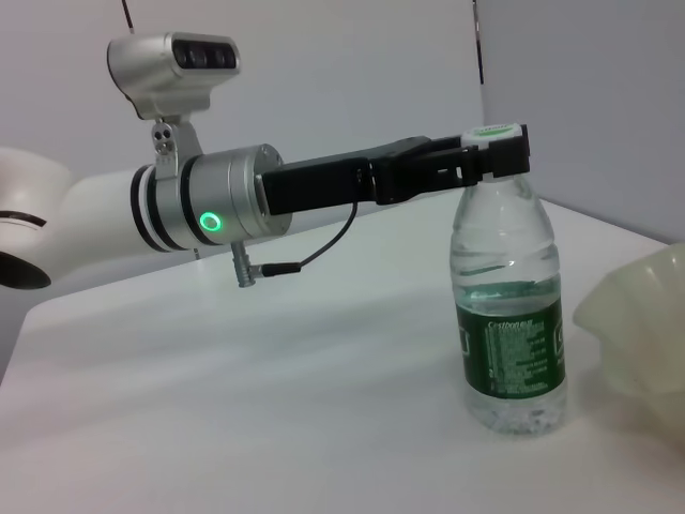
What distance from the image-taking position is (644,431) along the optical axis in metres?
0.371

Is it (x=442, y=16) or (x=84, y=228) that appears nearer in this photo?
(x=84, y=228)

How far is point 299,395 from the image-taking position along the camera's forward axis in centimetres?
46.6

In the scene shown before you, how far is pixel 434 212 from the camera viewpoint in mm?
803

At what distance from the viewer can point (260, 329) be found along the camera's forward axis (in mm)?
579

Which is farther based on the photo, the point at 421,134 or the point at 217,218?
the point at 421,134

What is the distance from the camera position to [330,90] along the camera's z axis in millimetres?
781

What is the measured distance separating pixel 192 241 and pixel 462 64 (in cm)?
53.0

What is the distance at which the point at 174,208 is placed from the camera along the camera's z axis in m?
0.387

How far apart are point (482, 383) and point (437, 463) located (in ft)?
0.172

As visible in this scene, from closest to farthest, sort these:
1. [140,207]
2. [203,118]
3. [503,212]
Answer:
1. [503,212]
2. [140,207]
3. [203,118]

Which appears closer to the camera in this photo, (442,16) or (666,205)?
(666,205)

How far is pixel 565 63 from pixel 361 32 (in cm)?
24.0

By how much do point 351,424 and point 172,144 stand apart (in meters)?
0.209

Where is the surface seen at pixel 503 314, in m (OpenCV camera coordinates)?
(0.084, 0.030, 0.353)

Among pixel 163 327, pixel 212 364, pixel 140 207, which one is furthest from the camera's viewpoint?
pixel 163 327

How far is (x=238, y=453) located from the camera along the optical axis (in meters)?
0.416

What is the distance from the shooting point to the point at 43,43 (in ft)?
2.243

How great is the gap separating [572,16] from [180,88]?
43.6cm

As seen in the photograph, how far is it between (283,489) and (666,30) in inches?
18.29

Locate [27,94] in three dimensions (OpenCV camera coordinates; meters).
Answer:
(-0.342, -0.174, 0.695)

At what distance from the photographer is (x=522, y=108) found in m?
0.761

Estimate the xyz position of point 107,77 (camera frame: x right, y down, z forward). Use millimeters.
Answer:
(-263, -197, 712)
